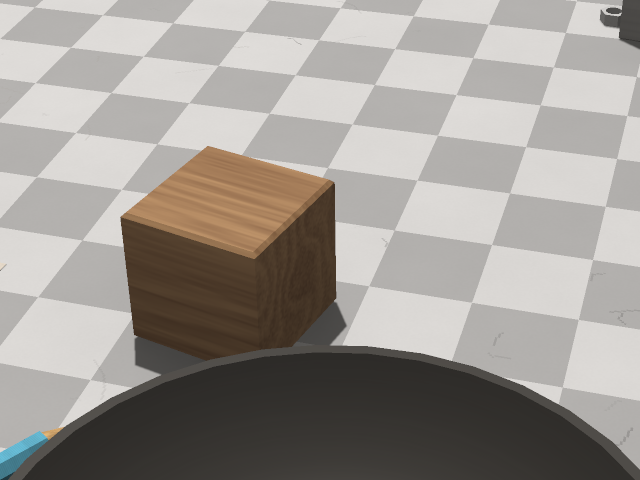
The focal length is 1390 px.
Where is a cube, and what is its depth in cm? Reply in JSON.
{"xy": [230, 256], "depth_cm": 37.5}
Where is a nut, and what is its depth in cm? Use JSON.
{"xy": [611, 16], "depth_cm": 58.0}
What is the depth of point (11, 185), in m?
0.486
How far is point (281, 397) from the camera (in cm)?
35.2
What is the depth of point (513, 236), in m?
0.454
